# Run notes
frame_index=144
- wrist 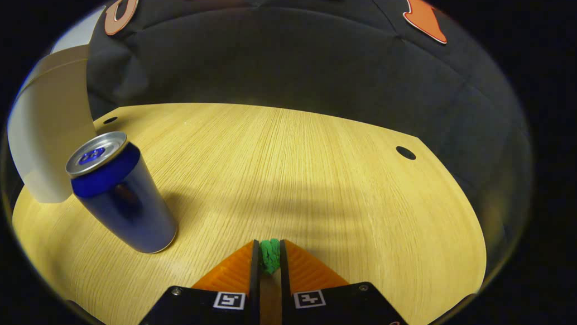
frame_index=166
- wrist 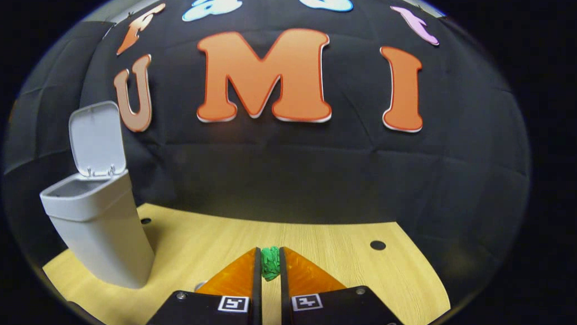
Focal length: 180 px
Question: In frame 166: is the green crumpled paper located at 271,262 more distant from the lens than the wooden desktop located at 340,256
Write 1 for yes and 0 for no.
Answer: 0

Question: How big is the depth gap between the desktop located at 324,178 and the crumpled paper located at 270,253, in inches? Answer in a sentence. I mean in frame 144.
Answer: The front-to-back separation from the crumpled paper located at 270,253 back to the desktop located at 324,178 is 4.4 in.

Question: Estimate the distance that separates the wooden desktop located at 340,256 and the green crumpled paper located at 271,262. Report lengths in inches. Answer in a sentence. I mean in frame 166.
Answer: Measured point to point, the wooden desktop located at 340,256 and the green crumpled paper located at 271,262 are 14.3 in apart.

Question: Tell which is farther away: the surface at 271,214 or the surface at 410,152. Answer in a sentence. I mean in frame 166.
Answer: As for the surface at 271,214 and the surface at 410,152, the farther away is the surface at 271,214.

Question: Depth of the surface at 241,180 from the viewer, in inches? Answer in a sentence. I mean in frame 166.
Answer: The surface at 241,180 is at a depth of 18.9 in.

